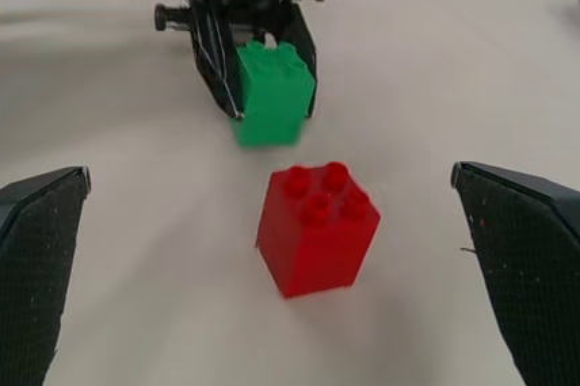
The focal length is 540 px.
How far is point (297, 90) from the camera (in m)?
0.257
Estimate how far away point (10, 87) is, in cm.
28.6
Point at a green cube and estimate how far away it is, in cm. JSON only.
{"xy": [277, 77], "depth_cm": 25.1}
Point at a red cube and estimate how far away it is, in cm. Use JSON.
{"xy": [319, 221], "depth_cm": 18.2}
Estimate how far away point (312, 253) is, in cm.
18.9
